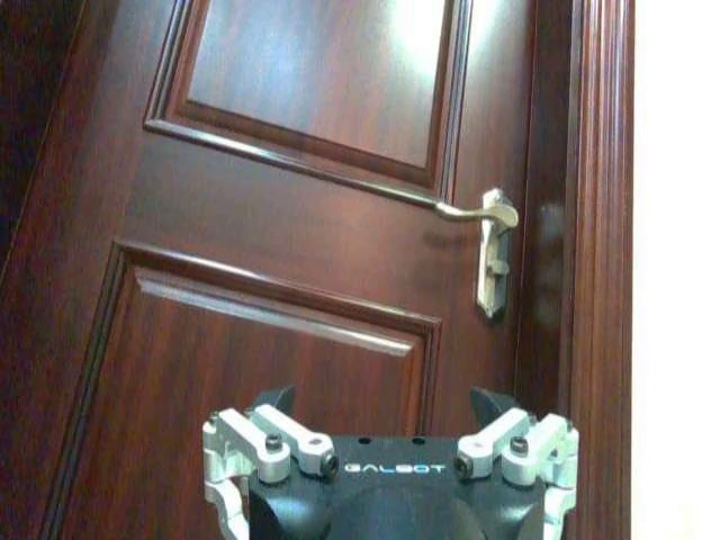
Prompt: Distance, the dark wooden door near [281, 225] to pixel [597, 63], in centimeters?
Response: Approximately 45.9 centimeters.

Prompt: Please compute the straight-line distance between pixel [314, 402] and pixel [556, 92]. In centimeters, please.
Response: Somewhere around 47.6 centimeters.

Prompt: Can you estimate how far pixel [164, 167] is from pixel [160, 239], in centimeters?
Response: Roughly 7.7 centimeters.

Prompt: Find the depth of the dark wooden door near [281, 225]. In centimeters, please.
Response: Close to 50.6 centimeters.

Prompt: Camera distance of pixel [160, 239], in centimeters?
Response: About 48.1 centimeters from the camera.

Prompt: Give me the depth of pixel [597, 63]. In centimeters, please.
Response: About 48.7 centimeters.

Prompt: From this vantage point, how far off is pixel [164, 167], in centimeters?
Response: I'd estimate 49.6 centimeters.

